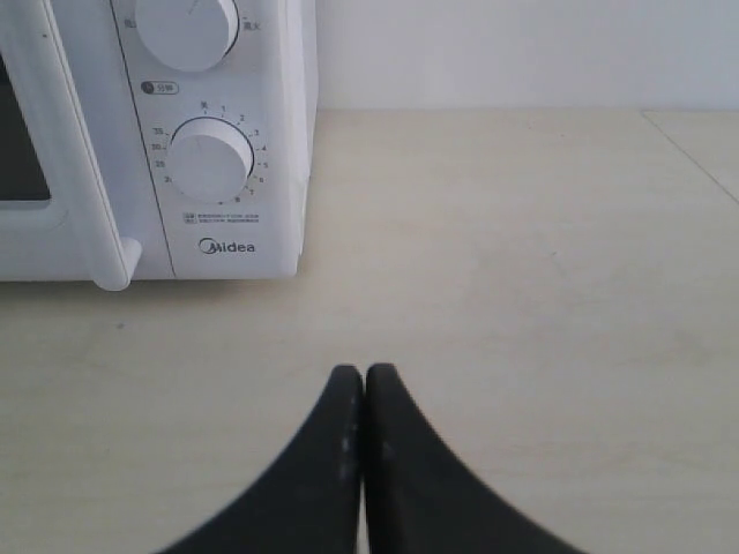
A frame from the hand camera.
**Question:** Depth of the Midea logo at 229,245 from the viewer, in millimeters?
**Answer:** The depth of the Midea logo at 229,245 is 366 millimeters.

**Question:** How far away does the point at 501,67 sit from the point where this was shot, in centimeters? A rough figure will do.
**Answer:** The estimated depth of the point at 501,67 from the camera is 64 centimeters.

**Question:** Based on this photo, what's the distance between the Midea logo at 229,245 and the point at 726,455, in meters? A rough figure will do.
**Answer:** The Euclidean distance from the Midea logo at 229,245 to the point at 726,455 measures 0.31 meters.

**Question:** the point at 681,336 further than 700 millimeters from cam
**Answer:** No.

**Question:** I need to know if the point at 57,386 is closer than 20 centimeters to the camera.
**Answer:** No.

